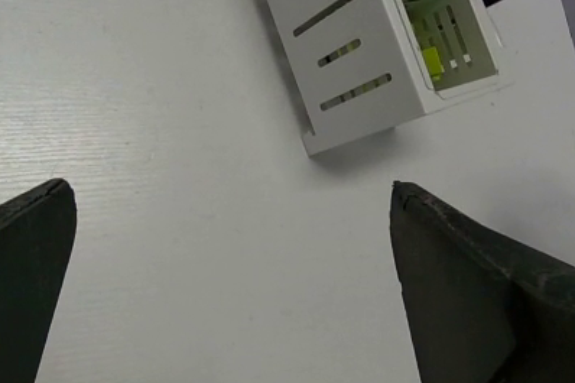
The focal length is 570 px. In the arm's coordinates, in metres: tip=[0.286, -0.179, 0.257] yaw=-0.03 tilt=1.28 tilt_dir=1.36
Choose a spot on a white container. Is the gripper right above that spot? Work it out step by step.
White container: at (382, 19)
Spot straight below the gripper: (37, 270)
Gap right in the image ≈ 0.170 m
Gap up in the image ≈ 0.160 m
Image right, in the arm's axes = (cos(yaw), sin(yaw)) = (cos(-0.03), sin(-0.03)) = (1.000, -0.030)
Image up, in the arm's axes = (-sin(yaw), cos(yaw)) = (0.030, 1.000)
Move = gap right * image right + gap up * image up = 0.170 * (1.000, -0.030) + 0.160 * (0.030, 1.000) = (0.175, 0.155) m
New position = tip + move = (0.286, -0.179) + (0.175, 0.155) = (0.461, -0.024) m
Length of the move = sqrt(0.175^2 + 0.155^2) = 0.234 m
Lined up (within 0.02 m)? 0.234 >= 0.02, so no
